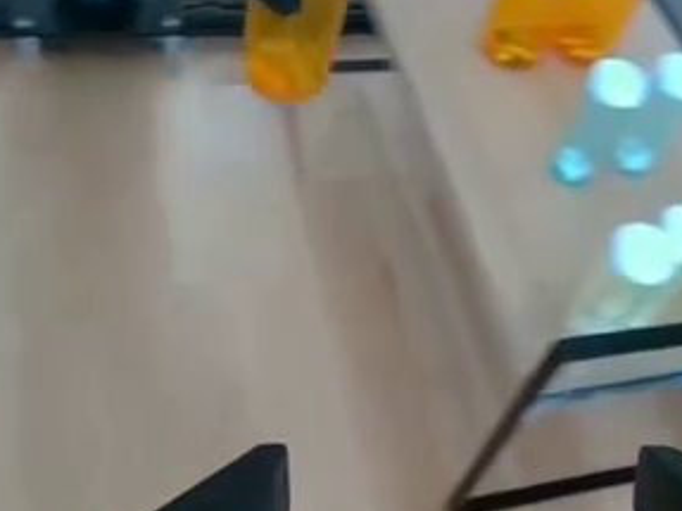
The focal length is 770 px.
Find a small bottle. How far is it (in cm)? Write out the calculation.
Position in the image: (614, 79)
Edge pixels: (567, 184), (627, 63)
Size in pixels = sqrt((627 - 567)**2 + (184 - 63)**2) = 135 px
Physical size ~ 6.6 cm
Distance from the camera = focal length * physical size / size in pixels = 770 * 6.6 / 135 = 37.6 cm
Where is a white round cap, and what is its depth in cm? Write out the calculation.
Position in the image: (640, 253)
Edge pixels: (609, 254), (671, 254)
Size in pixels = 671 - 609 = 62 px
Physical size ~ 2.6 cm
Distance from the camera = focal length * physical size / size in pixels = 770 * 2.6 / 62 = 32.3 cm
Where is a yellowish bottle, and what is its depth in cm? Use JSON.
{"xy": [293, 41], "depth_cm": 32.9}
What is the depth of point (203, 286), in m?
0.509
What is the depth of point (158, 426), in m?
0.453
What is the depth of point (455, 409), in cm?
49.8
